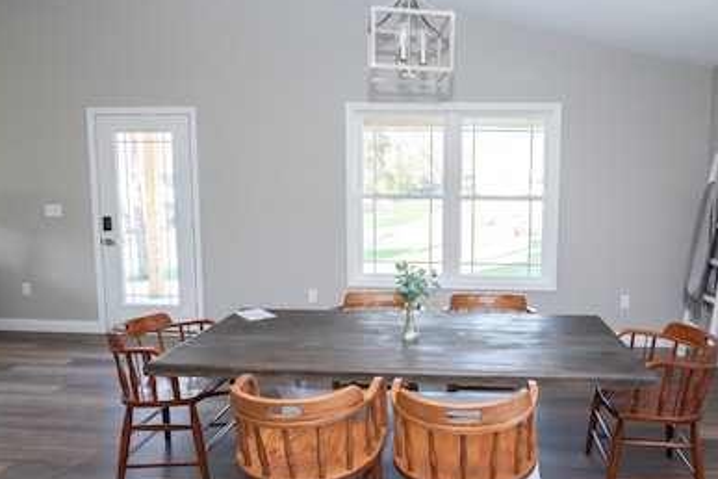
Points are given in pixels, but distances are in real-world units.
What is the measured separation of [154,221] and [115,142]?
0.78 meters

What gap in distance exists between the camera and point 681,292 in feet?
12.8

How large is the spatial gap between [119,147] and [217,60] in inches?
48.2

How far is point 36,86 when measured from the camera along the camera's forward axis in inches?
203

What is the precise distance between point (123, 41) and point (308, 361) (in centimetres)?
395

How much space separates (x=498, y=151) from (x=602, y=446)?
255cm

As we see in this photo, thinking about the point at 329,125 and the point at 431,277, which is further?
the point at 329,125

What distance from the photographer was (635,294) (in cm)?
401

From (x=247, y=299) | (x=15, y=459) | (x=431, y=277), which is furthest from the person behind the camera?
(x=247, y=299)

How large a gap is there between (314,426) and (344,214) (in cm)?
296

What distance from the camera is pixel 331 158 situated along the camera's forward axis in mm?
4506

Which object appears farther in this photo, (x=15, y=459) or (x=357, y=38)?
(x=357, y=38)

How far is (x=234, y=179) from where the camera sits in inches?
187

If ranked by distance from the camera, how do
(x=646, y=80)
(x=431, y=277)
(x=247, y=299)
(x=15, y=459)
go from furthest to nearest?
(x=247, y=299)
(x=646, y=80)
(x=15, y=459)
(x=431, y=277)

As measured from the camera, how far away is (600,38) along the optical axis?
372 cm

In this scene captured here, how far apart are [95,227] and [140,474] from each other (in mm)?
3021

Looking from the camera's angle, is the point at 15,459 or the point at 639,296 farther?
the point at 639,296

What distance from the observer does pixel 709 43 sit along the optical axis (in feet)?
10.6

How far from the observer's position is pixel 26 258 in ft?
17.6

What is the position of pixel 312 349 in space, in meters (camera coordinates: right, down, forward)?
(-0.18, 0.48, 2.30)

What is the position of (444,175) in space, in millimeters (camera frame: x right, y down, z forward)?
(776, -559, 4353)

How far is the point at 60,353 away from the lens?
4.73m

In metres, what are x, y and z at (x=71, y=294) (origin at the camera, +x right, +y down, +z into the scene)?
(-2.58, 0.51, 5.30)
